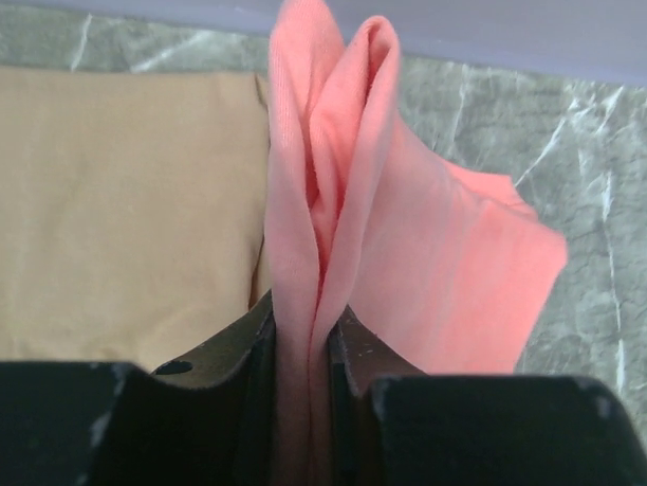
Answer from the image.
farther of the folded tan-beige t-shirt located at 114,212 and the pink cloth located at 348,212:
folded tan-beige t-shirt
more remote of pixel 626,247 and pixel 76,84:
pixel 626,247
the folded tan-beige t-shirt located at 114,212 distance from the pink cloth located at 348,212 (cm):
14.6
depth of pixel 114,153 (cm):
21.4
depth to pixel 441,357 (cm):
23.3
